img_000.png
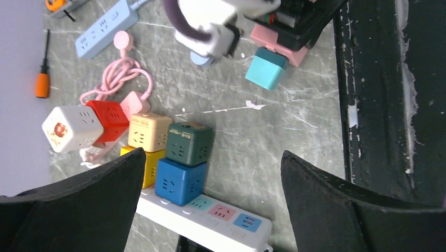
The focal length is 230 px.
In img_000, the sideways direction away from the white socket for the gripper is right.
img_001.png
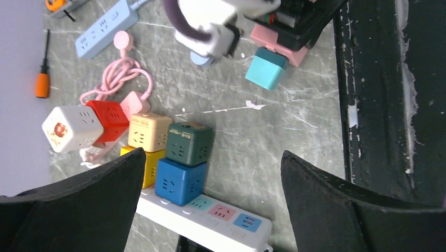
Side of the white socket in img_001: left.
